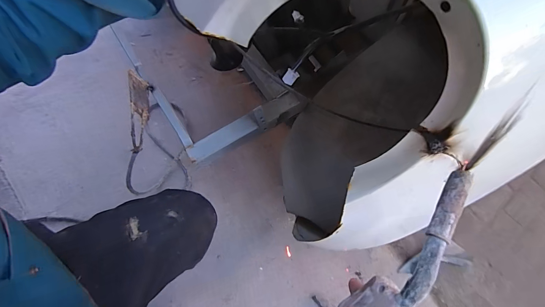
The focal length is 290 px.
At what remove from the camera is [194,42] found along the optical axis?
4.177 feet

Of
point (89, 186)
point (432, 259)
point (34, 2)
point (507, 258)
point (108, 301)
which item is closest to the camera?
point (432, 259)

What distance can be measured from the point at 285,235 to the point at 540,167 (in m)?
1.029

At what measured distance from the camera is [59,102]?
41.31 inches

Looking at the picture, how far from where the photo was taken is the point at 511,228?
104.3 centimetres

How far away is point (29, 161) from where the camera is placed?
91.6 centimetres

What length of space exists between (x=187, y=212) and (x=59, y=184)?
1.880ft

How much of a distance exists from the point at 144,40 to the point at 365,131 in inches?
44.26

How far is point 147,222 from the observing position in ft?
1.856

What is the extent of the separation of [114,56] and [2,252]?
118.6 cm

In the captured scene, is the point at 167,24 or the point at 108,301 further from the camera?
the point at 167,24

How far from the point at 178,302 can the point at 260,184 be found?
0.440 meters

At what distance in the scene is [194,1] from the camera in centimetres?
32.1

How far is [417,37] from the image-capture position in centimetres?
50.3

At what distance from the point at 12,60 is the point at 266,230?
0.781 metres

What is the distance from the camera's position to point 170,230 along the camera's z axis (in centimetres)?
56.7

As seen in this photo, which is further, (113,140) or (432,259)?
(113,140)

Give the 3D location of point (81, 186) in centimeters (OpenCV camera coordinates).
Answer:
(-60.7, 10.4, 91.0)

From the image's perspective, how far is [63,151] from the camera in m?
0.966

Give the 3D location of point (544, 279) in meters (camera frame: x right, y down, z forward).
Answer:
(0.934, 0.430, 0.982)

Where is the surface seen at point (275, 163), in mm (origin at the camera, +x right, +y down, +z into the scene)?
(11, 36, 1068)

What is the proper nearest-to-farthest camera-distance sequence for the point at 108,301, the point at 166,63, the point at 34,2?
the point at 34,2
the point at 108,301
the point at 166,63

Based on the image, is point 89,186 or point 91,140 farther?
point 91,140
